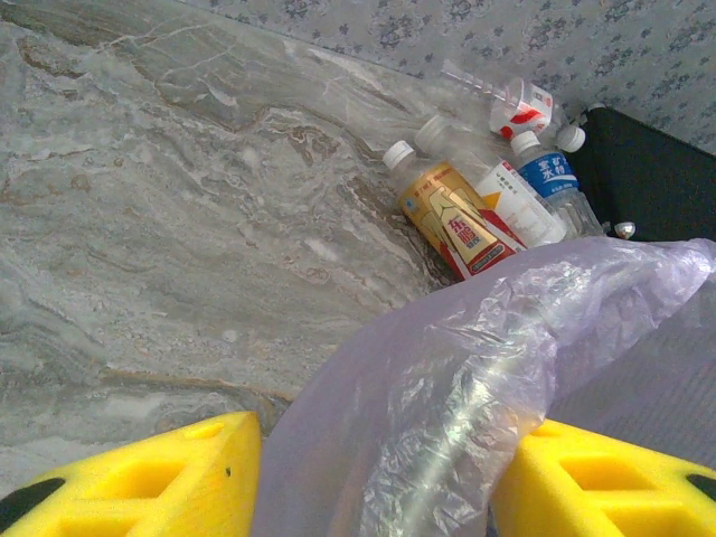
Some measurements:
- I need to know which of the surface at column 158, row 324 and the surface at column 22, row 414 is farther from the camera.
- the surface at column 158, row 324
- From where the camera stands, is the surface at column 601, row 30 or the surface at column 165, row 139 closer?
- the surface at column 165, row 139
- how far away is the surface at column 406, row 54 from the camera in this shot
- around 54.6 cm
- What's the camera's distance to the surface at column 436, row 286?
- around 44.3 cm
